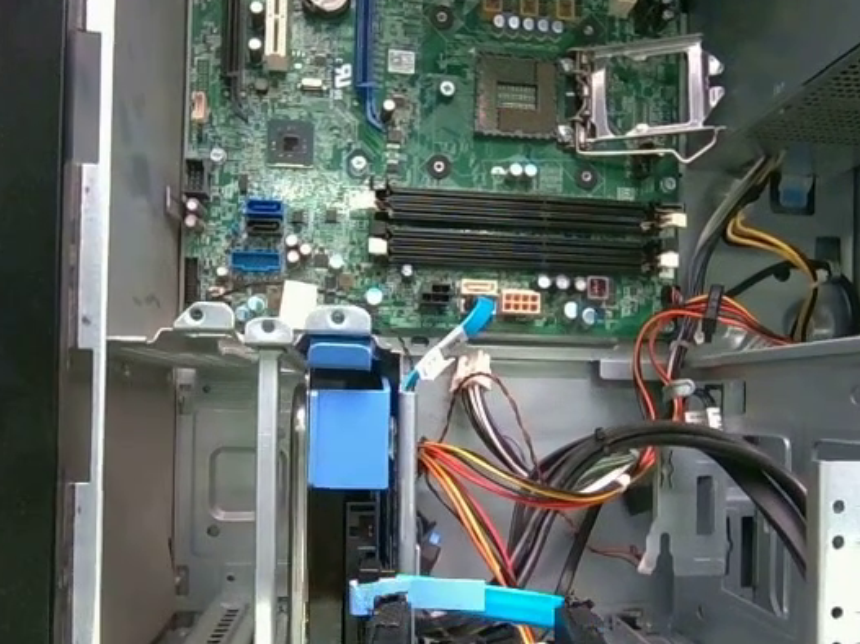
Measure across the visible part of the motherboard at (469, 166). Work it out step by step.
Actual size: about 24.3 cm
Endpoints: (185, 166), (678, 166)
Size in pixels = 678 - 185 = 493 px
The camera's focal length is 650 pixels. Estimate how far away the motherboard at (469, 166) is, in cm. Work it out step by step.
Distance from the camera = focal length * actual size / size in pixels = 650 * 24.3 / 493 = 32.0 cm
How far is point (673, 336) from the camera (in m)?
0.324
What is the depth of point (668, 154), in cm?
31.9
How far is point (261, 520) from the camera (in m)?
0.172
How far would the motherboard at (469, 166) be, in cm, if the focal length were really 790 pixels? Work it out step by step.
Distance from the camera = focal length * actual size / size in pixels = 790 * 24.3 / 493 = 38.9 cm
